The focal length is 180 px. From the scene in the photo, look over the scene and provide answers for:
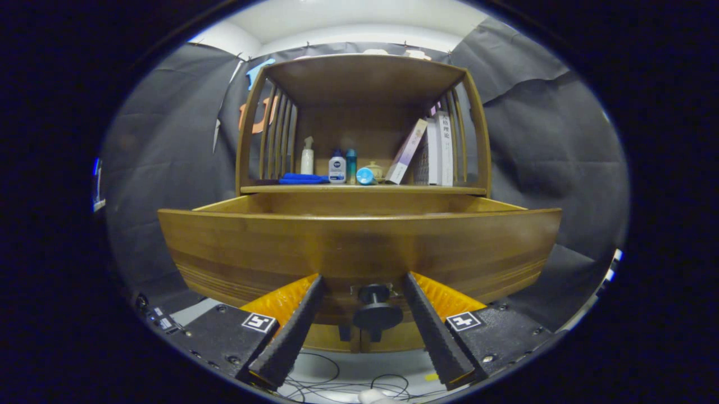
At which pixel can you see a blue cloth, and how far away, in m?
(303, 179), 0.526 m

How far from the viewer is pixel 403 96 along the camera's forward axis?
1.735 feet

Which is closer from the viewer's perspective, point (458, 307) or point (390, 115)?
point (458, 307)

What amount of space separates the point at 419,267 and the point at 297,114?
73.0 cm

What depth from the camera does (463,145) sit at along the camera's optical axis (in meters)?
0.415

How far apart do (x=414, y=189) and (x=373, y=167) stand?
0.943ft

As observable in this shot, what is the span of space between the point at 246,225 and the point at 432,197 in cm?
35.9

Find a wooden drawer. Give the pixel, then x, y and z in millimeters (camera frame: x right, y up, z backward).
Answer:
(359, 247), at (-4, -36, -132)

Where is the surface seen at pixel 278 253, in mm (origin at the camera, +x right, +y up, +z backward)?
(-70, -45, -130)

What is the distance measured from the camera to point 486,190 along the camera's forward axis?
0.326 m

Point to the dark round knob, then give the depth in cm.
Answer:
[376, 313], 9.8 cm

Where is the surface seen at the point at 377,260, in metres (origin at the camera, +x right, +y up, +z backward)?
(0.010, -0.050, -0.135)

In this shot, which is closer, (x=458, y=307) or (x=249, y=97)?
(x=458, y=307)

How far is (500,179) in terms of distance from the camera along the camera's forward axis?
2.549 ft

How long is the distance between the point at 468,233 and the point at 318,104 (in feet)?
2.381

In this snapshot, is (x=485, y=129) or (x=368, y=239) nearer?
(x=368, y=239)

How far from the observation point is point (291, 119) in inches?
23.36

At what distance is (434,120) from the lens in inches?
19.30

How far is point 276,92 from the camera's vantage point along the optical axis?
0.383m

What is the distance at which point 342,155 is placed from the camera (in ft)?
2.171
